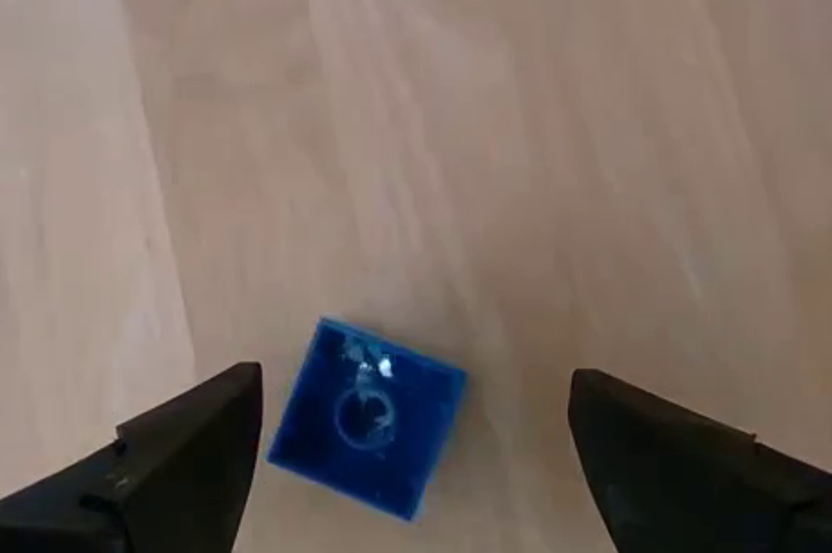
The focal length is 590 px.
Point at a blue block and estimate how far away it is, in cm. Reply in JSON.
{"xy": [373, 403], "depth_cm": 12.9}
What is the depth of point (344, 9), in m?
0.146
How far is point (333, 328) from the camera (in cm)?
13.3
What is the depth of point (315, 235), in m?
0.143
